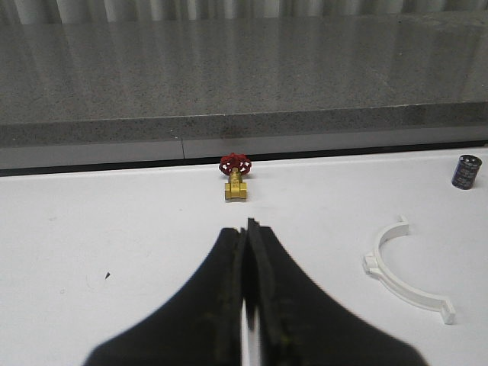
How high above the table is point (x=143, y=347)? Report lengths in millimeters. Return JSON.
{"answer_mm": 308}
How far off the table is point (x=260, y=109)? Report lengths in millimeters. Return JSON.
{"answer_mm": 95}
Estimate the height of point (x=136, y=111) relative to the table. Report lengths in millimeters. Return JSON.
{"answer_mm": 96}
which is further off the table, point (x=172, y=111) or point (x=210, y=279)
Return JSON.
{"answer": "point (x=210, y=279)"}
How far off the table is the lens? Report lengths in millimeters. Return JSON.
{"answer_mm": 365}
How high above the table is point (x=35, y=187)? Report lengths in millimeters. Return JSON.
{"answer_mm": 0}
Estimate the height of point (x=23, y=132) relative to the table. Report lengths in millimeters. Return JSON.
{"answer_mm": 82}
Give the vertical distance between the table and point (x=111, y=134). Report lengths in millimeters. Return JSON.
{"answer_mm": 69}
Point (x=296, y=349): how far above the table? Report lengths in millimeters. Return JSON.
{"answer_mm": 306}
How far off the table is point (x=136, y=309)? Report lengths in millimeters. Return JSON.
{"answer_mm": 0}
